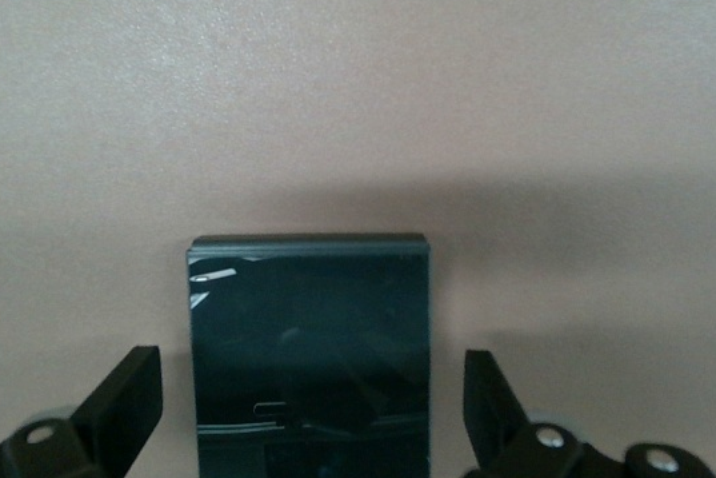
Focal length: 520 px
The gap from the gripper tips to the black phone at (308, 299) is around 2.5 centimetres.
